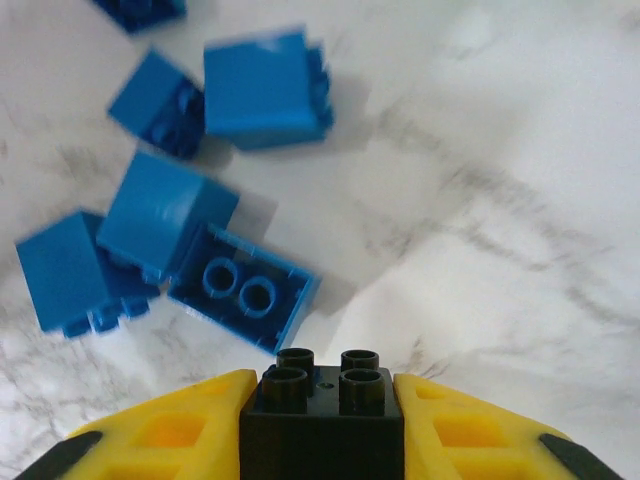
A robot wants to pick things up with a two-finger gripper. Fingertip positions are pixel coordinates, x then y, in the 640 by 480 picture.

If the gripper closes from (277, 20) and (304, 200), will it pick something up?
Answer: Yes

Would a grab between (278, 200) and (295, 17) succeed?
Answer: Yes

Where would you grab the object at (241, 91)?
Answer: [[266, 23], [298, 199]]

